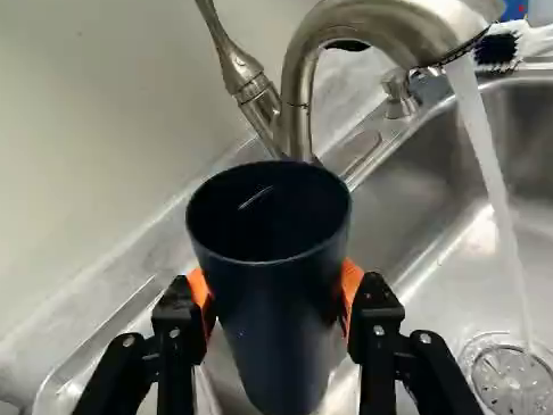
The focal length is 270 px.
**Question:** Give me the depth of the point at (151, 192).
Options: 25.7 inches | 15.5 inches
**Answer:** 15.5 inches

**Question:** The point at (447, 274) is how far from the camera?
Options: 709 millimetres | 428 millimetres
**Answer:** 428 millimetres

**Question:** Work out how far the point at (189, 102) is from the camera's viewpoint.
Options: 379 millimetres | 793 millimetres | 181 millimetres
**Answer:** 379 millimetres

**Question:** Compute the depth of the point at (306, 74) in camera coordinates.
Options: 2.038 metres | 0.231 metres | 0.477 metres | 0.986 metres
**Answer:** 0.231 metres

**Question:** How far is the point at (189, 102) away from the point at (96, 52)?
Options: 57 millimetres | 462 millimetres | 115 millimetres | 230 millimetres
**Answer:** 115 millimetres

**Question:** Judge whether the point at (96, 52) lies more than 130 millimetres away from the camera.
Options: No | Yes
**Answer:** Yes

